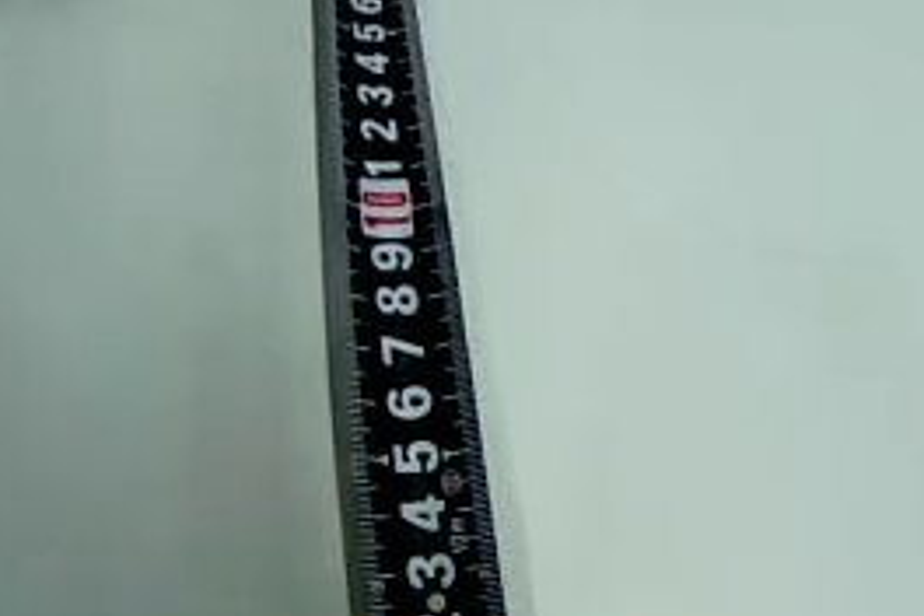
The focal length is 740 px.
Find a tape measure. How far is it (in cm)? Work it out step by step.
Pixel: (414, 470)
Edges: (332, 307), (457, 293)
Apparent span = sqrt((457 - 332)^2 + (307 - 293)^2) = 126 px
Actual span ≈ 2.3 cm
Depth = focal length * actual span / apparent span = 740 * 2.3 / 126 = 13.5 cm
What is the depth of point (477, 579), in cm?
12.0
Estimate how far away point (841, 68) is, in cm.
17.1
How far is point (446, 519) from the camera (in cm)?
12.4
